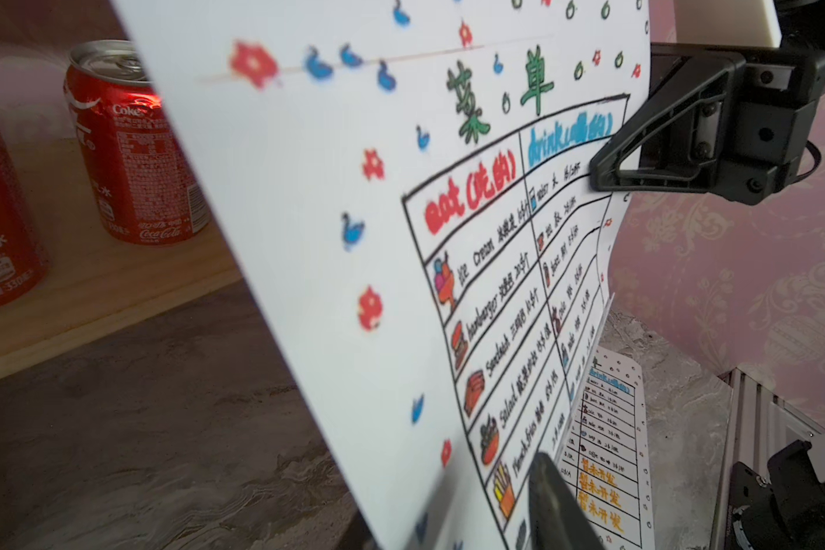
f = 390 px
1. Need the left-right offset of the red can at (144, 185) wrt the fingertips. In metres, please.
left: 0.204
2. Relative to my gripper, is the sheet at (397, 63) on the left or the right?
left
3. How far forward must the end effector still travel before its fingertips draw even with the red can at (144, 185)? In metres, please. Number only.
0.174
